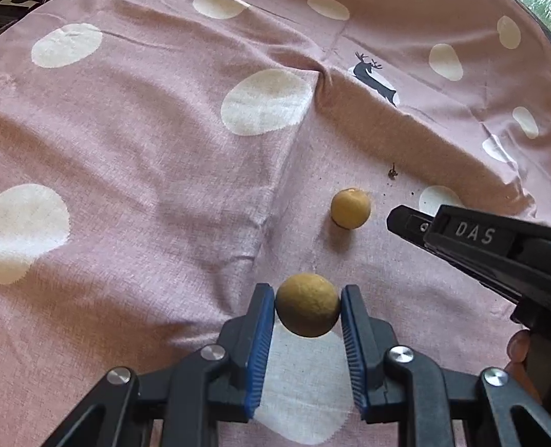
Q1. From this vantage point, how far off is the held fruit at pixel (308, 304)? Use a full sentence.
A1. In this image, the depth of the held fruit at pixel (308, 304) is roughly 115 mm.

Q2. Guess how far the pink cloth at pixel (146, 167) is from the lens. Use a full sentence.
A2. The distance from the camera to the pink cloth at pixel (146, 167) is 183 mm.

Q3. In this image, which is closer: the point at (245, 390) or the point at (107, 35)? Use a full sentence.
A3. Depth-wise, of the point at (245, 390) and the point at (107, 35), the nearer is the point at (245, 390).

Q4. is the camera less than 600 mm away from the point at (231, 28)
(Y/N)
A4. Y

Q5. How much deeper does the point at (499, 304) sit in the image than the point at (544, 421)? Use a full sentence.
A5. The distance from the camera to the point at (499, 304) minus the distance to the point at (544, 421) comes out to 181 mm.

